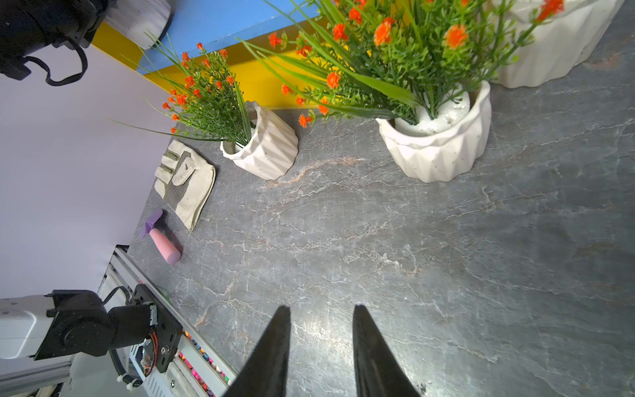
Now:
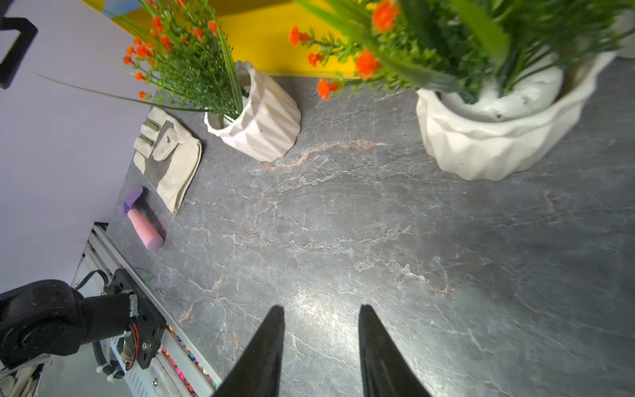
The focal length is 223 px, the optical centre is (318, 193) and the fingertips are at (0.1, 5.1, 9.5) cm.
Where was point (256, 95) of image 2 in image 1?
[261, 126]
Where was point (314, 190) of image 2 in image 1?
[310, 200]
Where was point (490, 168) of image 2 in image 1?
[435, 170]
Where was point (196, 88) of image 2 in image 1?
[216, 123]
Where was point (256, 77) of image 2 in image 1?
[261, 112]
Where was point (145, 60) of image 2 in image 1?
[180, 105]
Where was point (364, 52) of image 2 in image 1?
[327, 98]
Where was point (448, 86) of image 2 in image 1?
[388, 115]
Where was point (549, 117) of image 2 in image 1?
[455, 130]
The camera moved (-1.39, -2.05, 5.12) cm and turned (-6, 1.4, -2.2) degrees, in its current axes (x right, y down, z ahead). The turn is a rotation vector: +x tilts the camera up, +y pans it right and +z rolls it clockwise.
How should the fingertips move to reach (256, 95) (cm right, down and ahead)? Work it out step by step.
Match in image 1: (261, 126)
Lens distortion: small
With the camera's turn undone = (261, 126) rotated by (6, -1.4, 2.2) degrees = (256, 97)
Shift in y = 97 - 95 = 2 px, too small to triangulate
Depth by eye ~ 22.8 cm
Right of the camera ~ -6.4 cm
Down from the camera ~ -9.3 cm
Offset = (right, down, depth) - fingertips = (-6.4, -9.3, 22.8) - (0.1, 5.1, 9.5) = (-6.5, -14.4, 13.3) cm
Would closing now pinch that exact spot? no
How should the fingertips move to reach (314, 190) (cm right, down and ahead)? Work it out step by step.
Match in image 1: (310, 200)
Lens distortion: small
With the camera's turn undone = (310, 200) rotated by (6, -1.4, 2.2) degrees = (305, 176)
Shift in y = 176 - 190 = -14 px
Pixels from centre = 176 - 193 = -17 px
Depth = (focal length * move down - pixels from centre * move ahead) / shift = (223 * (-2.05) - (-17) * 5.12) / (-14) = (-457.15 - (-87.04)) / (-14) = -370.11 / (-14) = 26.4 cm
Right of the camera = (x - centre x) * depth / focal length = (314 - 318) * 26.4 / 223 = -0.5 cm
Down from the camera = (y - centre y) * depth / focal length = (190 - 193) * 26.4 / 223 = -0.4 cm
Offset = (right, down, depth) - fingertips = (-0.5, -0.4, 26.4) - (0.1, 5.1, 9.5) = (-0.6, -5.5, 16.9) cm
Would closing now pinch that exact spot? no
